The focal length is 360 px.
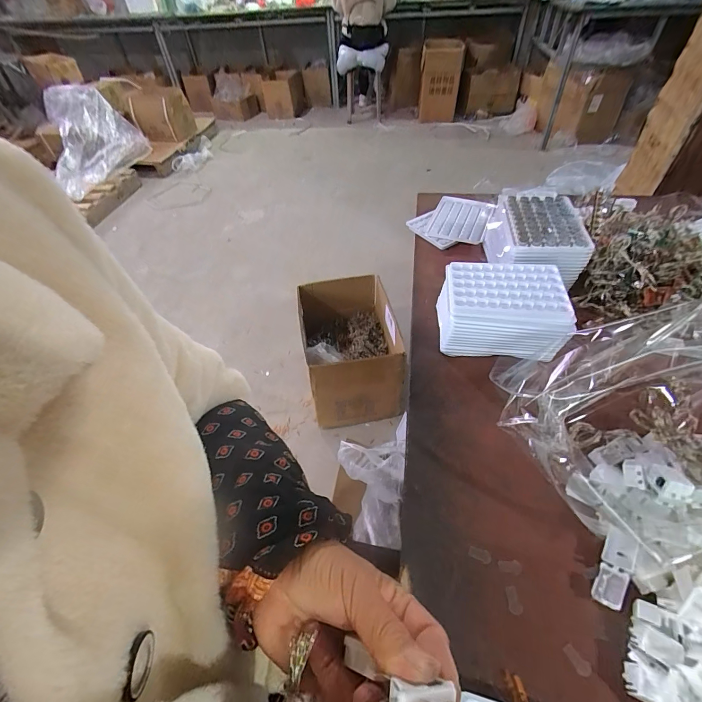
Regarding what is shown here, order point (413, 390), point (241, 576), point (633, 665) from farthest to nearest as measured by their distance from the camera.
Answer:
point (413, 390), point (633, 665), point (241, 576)

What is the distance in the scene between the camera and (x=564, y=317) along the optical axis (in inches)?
14.61

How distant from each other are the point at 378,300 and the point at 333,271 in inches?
27.52

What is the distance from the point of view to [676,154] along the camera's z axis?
103.9 centimetres

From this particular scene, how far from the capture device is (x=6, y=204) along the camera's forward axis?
6.76 inches

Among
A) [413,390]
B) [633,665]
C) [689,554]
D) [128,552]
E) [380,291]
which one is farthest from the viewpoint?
[380,291]

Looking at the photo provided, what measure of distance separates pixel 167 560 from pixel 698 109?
1.497m

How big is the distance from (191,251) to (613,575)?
80.23 inches

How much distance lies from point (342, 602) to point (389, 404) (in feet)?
3.066

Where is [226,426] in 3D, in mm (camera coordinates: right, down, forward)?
(-106, 64, 300)

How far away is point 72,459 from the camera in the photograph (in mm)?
167

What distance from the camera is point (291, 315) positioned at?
1589 mm

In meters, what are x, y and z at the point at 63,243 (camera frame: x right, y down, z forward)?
(-0.150, -0.056, 0.185)

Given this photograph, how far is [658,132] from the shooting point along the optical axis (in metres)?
1.115

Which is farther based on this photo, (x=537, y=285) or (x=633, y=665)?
(x=537, y=285)

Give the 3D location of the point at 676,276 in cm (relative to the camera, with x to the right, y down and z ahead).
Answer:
(41.2, -9.4, 44.9)

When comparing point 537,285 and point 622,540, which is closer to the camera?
point 622,540

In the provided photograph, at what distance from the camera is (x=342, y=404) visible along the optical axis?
1.083 metres

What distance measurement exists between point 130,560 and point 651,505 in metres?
0.375

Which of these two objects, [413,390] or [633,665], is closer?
[633,665]

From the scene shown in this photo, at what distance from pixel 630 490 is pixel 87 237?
439 millimetres

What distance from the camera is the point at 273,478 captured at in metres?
0.254

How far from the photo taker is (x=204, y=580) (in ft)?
0.694
